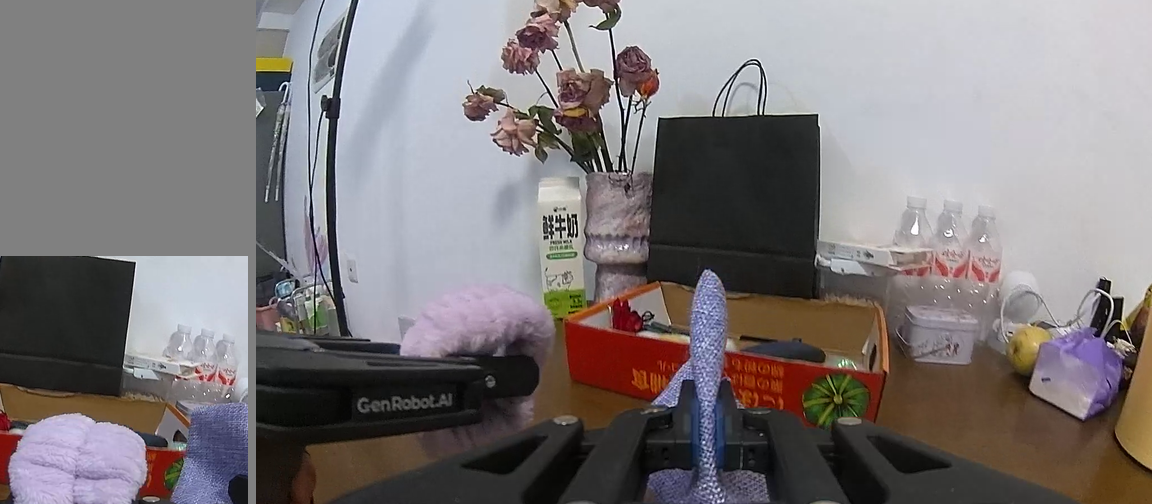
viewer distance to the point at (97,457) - 11.6 cm
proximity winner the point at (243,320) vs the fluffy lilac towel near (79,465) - the fluffy lilac towel near (79,465)
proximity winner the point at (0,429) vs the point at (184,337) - the point at (0,429)
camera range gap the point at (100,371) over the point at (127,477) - 46.8 cm
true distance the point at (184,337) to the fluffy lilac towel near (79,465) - 62.3 cm
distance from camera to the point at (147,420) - 59.8 cm
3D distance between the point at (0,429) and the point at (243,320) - 63.4 cm
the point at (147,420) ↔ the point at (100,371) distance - 12.7 cm
